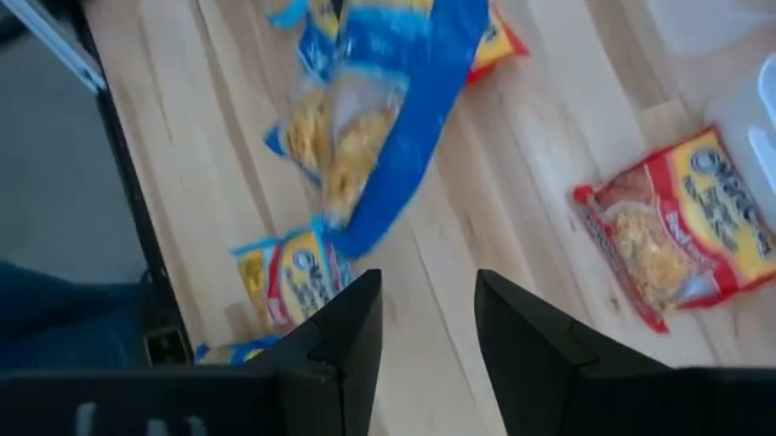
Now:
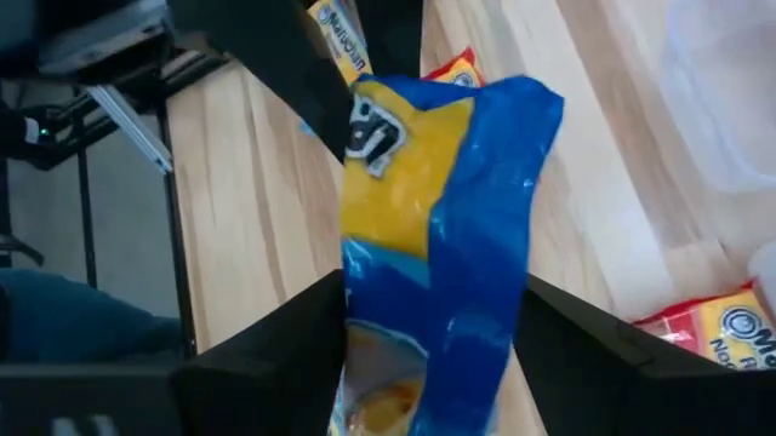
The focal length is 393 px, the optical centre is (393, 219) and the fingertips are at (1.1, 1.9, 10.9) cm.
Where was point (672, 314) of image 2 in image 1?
[651, 160]
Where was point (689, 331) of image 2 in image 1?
[664, 173]
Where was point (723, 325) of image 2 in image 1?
[691, 163]
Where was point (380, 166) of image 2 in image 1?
out of view
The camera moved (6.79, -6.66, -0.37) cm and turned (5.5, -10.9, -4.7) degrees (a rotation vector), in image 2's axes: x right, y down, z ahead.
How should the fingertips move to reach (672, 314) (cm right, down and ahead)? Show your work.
Match in image 1: (651, 160)
Lens distortion: small
Without the rotation = (651, 160) rotated by (-5.5, 10.9, 4.7) degrees = (775, 220)
Parallax in x = 775 - 672 = 103 px
Pixels from centre = 775 - 393 = 382 px
Depth = (focal length * move right - pixels from centre * move ahead) / parallax = (393 * 6.79 - 382 * (-0.37)) / 103 = (2668.47 - (-141.34)) / 103 = 2809.81 / 103 = 27.3 cm
Right of the camera ≈ 19.7 cm
Down from the camera ≈ 6.7 cm
Offset = (right, down, depth) - fingertips = (19.7, 6.7, 27.3) - (1.1, 1.9, 10.9) = (18.6, 4.8, 16.4) cm
Between the fingers? no
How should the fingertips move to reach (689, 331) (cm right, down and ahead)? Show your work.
Match in image 1: (664, 173)
Lens distortion: small
Without the rotation = (664, 173) rotated by (-5.5, 10.9, 4.7) degrees = (793, 236)
Parallax in x = 793 - 689 = 104 px
Pixels from centre = 793 - 393 = 400 px
Depth = (focal length * move right - pixels from centre * move ahead) / parallax = (393 * 6.79 - 400 * (-0.37)) / 104 = (2668.47 - (-148)) / 104 = 2816.47 / 104 = 27.1 cm
Right of the camera ≈ 20.7 cm
Down from the camera ≈ 7.8 cm
Offset = (right, down, depth) - fingertips = (20.7, 7.8, 27.1) - (1.1, 1.9, 10.9) = (19.6, 5.9, 16.2) cm
Between the fingers? no
